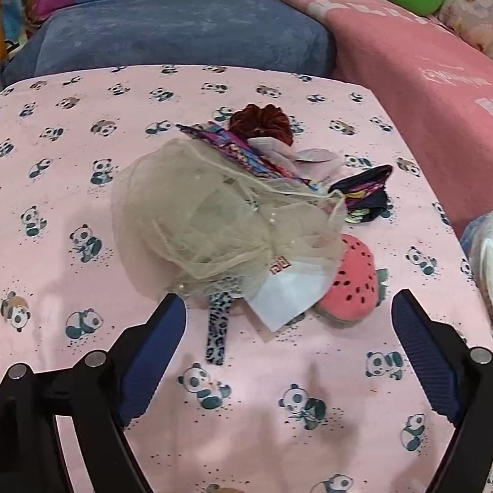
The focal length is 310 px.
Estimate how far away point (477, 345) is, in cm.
23.8
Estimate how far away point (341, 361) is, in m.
0.21
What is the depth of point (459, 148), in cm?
48.2
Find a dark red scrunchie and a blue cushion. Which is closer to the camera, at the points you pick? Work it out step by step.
Dark red scrunchie: pixel (250, 122), depth ≈ 32.5 cm
Blue cushion: pixel (183, 27), depth ≈ 55.6 cm
Comparison: 32.5 < 55.6
Answer: dark red scrunchie
